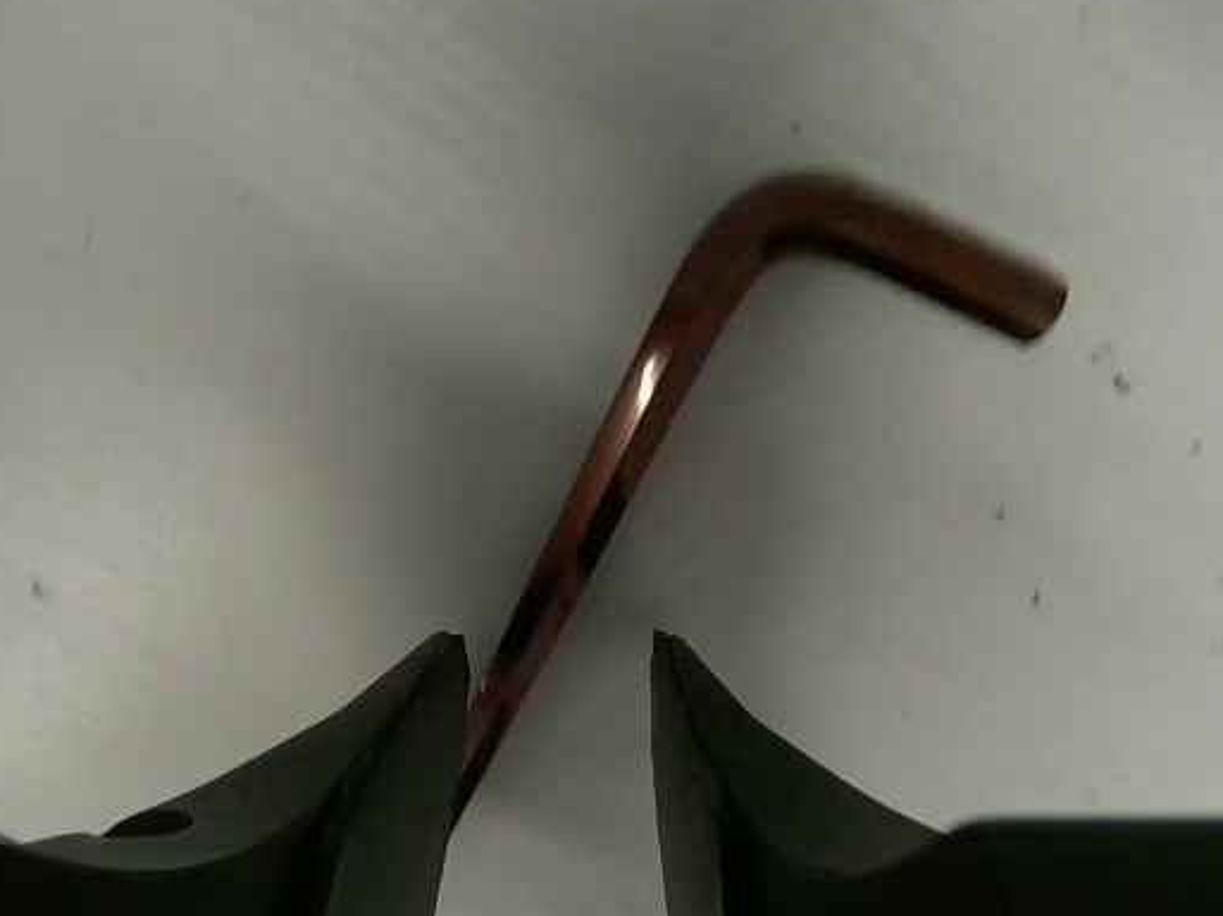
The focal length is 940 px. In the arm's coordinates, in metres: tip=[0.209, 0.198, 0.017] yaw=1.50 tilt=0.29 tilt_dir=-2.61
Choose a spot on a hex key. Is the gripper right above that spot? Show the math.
Hex key: pixel (826, 215)
Where the gripper would land: (562, 639)
Error right in the image ≈ 0.032 m
Error up in the image ≈ 0.070 m
Image right, in the arm's axes = (cos(yaw), sin(yaw)) = (cos(1.50), sin(1.50)) = (0.071, 0.997)
Image up, in the arm's axes = (-sin(yaw), cos(yaw)) = (-0.997, 0.071)
Move = error right · image right + error up · image up = 0.032 · (0.071, 0.997) + 0.070 · (-0.997, 0.071) = (-0.068, 0.037) m
New position = tip + move = (0.209, 0.198) + (-0.068, 0.037) = (0.141, 0.235) m
Distance to move = √((-0.068)² + 0.037²) = 0.077 m
Lined up (within 0.02 m)? 0.077 ≥ 0.02, so no
